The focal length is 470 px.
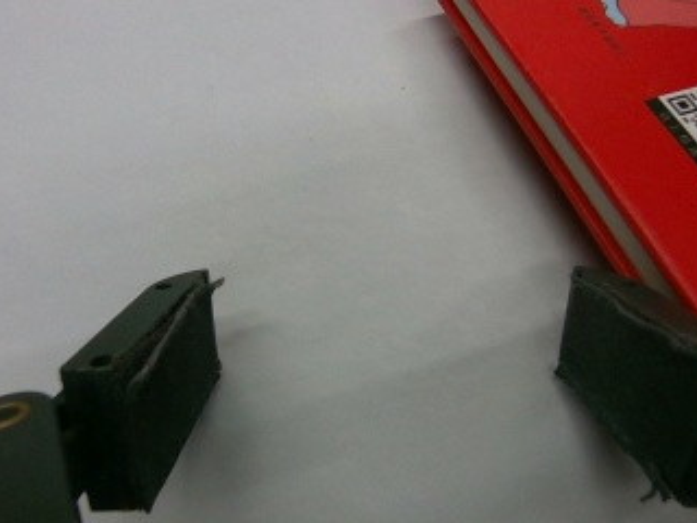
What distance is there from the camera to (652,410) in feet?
0.23

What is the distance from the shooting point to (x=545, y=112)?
4.29 inches

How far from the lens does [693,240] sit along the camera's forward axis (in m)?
0.09

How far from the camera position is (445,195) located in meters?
0.12

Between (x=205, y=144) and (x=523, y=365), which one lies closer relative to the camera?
(x=523, y=365)

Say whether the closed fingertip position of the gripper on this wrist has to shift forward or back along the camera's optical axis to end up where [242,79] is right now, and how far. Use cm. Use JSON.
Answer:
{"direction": "forward", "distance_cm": 3.0}

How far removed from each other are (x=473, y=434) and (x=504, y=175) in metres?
0.07

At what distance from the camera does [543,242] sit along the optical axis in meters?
0.12

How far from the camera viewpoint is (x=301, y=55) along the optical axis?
0.15 m

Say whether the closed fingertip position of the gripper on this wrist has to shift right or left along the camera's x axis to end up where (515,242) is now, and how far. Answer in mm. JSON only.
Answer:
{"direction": "right", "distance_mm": 31}

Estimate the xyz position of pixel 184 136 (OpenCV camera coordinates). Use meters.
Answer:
(-0.047, -0.035, 0.134)

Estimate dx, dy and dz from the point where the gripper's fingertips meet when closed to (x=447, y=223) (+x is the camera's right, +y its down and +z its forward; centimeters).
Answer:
(1.5, -1.7, 0.8)

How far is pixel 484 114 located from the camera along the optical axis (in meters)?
0.14

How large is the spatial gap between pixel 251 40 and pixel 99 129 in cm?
5.4

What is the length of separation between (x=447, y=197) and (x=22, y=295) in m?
0.11

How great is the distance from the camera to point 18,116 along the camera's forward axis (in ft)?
0.45

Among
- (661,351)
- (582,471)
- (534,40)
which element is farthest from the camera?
(534,40)

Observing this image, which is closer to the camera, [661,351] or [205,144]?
[661,351]

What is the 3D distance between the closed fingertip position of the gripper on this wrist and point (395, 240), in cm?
1.4

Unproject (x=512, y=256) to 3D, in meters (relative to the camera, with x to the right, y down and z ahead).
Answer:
(0.041, -0.001, 0.118)

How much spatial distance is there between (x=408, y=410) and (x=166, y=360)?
5.4cm

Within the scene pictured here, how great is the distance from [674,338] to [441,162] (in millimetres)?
77

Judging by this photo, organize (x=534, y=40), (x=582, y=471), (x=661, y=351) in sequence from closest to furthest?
1. (x=661, y=351)
2. (x=582, y=471)
3. (x=534, y=40)

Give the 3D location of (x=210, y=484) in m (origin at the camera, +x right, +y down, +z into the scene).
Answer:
(-0.028, 0.045, 0.095)

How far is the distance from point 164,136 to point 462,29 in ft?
0.29

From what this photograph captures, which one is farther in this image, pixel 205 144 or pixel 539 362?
pixel 205 144

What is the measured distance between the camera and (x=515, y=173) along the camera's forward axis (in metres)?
0.13
